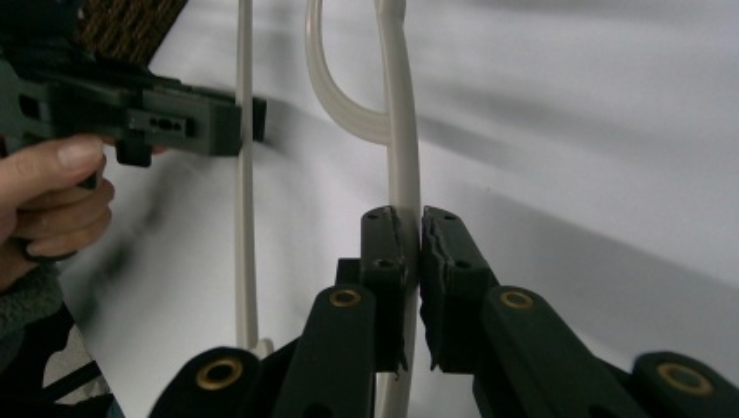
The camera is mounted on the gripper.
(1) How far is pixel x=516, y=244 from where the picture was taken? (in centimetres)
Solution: Maybe 13.4 cm.
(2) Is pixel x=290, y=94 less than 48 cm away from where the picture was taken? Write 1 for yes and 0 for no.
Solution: 1
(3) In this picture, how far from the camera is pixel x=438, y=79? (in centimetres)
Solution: I'd estimate 17.0 cm.
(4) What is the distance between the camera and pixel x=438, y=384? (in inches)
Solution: Roughly 5.3 in.
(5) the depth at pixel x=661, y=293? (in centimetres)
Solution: That's 10.9 cm.
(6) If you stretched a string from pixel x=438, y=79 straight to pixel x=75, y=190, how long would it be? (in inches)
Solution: Close to 7.5 in.
